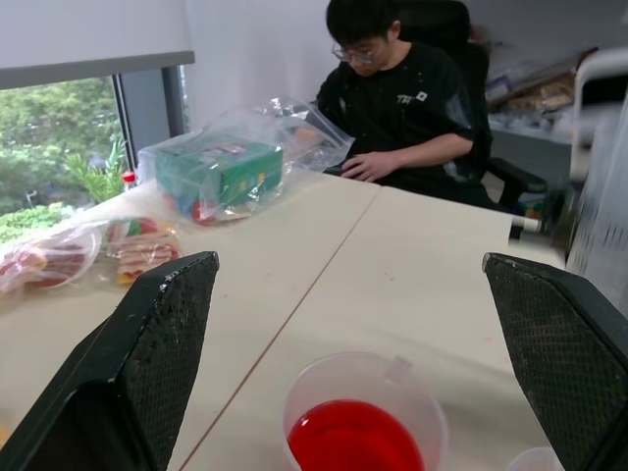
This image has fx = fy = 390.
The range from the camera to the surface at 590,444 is 6.3 centimetres.
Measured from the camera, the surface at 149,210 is 58.6 centimetres away.
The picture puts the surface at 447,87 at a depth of 110.8 centimetres.
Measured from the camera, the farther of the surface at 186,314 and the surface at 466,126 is the surface at 466,126.
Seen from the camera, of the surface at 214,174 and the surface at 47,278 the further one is the surface at 214,174.
